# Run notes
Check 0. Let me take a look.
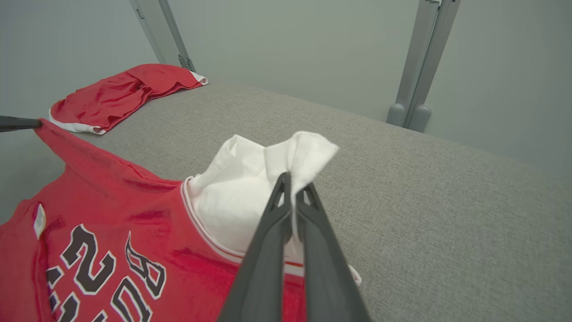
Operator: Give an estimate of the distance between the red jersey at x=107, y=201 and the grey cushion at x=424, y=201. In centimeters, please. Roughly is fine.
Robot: 35
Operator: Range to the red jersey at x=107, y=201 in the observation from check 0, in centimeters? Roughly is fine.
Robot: 25
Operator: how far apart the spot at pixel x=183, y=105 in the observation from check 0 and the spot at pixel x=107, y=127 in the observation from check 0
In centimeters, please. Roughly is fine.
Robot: 13
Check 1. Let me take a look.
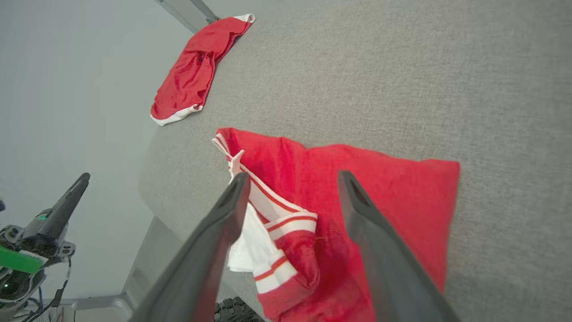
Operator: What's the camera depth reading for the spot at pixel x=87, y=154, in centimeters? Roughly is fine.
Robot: 74
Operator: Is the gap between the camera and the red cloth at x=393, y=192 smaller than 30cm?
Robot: yes
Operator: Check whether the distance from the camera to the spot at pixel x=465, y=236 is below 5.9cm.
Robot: no
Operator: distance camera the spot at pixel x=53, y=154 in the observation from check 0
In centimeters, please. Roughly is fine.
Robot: 36
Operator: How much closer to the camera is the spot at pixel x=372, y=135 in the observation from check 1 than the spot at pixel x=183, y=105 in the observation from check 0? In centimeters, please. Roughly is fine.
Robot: 21
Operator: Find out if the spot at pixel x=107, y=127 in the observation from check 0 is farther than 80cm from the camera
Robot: no
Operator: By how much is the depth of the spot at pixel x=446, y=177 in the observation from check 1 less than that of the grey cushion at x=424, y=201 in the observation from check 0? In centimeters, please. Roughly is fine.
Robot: 7
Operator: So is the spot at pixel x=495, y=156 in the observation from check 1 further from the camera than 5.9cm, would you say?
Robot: yes
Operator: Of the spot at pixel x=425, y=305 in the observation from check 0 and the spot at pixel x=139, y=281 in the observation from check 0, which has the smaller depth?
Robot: spot at pixel x=425, y=305 in the observation from check 0
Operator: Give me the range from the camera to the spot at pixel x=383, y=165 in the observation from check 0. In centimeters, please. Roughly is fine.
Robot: 26
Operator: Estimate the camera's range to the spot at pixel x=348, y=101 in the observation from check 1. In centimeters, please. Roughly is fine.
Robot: 23
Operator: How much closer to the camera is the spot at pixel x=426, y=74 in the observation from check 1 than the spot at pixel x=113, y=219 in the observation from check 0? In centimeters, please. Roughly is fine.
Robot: 4
